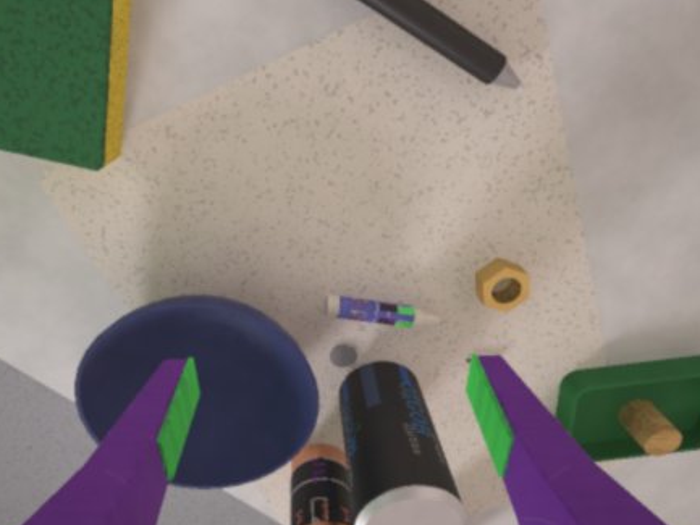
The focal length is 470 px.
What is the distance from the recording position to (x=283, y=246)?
1.047 feet

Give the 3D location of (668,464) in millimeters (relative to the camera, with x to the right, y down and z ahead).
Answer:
(295, 189, 458)

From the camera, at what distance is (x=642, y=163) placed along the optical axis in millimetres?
323

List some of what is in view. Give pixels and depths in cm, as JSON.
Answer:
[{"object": "sponge", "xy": [47, 63], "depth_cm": 22.4}, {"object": "bottle", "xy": [320, 503], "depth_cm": 35.0}, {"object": "bowl", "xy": [235, 380], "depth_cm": 35.9}, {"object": "marker", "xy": [377, 312], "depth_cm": 33.3}, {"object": "coin", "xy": [343, 354], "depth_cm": 36.1}, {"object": "nut", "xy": [508, 293], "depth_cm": 34.7}]

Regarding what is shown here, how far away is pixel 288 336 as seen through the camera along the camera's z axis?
0.289m

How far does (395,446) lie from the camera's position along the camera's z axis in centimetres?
28.9

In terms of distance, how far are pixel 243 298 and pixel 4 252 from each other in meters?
0.163

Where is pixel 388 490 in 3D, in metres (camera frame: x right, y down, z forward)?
(0.021, 0.128, 0.264)

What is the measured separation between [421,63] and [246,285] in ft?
0.603

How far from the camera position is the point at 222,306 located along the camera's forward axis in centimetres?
27.0

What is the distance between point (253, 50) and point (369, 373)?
9.24 inches

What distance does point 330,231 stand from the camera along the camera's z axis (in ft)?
1.044

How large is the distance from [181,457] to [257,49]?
0.953ft

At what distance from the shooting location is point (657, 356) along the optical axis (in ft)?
1.306

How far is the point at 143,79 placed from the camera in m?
0.264
